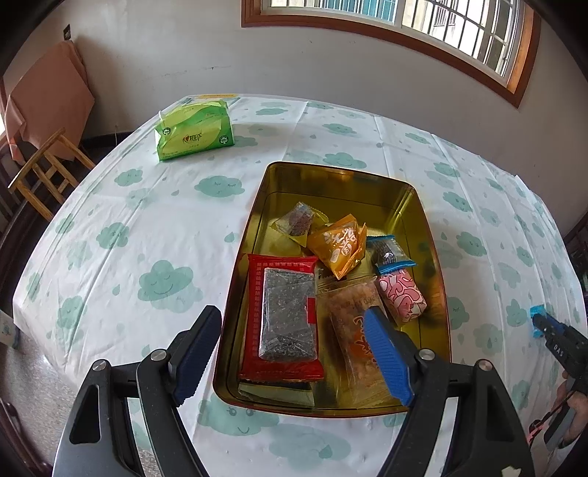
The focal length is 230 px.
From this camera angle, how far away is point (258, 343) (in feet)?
0.51

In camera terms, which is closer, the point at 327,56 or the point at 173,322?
the point at 173,322

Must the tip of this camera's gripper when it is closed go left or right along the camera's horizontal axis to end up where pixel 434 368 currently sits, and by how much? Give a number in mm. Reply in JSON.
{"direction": "right", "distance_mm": 51}

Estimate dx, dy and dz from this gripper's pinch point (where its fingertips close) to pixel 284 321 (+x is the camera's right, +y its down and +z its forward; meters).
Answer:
(-0.005, 0.011, 0.008)

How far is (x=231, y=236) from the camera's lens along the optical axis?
0.24m

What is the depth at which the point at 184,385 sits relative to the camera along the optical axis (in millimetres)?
62

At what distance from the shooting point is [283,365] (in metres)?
0.15

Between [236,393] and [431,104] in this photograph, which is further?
[431,104]

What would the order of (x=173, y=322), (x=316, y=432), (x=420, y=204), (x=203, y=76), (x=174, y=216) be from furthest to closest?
(x=203, y=76) → (x=174, y=216) → (x=420, y=204) → (x=173, y=322) → (x=316, y=432)

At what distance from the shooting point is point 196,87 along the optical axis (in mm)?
1026

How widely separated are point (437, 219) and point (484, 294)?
0.13 metres

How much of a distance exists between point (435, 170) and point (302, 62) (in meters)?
0.95

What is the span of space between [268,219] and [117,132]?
2115 millimetres

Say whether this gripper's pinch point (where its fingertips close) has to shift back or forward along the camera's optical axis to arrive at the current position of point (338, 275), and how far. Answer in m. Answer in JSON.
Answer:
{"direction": "forward", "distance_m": 0.063}

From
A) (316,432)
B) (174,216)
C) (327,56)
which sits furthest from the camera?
(327,56)

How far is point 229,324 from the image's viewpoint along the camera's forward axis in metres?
0.15

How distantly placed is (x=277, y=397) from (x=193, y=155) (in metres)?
0.36

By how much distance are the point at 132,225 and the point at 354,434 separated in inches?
13.40

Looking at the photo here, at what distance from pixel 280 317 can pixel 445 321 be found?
134mm

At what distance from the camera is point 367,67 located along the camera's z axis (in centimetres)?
78.9

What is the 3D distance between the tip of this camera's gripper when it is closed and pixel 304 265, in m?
0.07

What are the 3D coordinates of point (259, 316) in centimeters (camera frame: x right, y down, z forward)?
(-2.5, 5.1, 16.5)

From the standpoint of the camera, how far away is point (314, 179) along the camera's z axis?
0.25 meters

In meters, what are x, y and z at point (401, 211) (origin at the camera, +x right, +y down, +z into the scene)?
(0.138, -0.049, 0.263)

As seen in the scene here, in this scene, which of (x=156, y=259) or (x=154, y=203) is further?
(x=154, y=203)

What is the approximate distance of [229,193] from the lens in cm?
27.8

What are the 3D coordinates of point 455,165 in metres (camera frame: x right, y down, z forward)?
(0.360, -0.187, 0.380)
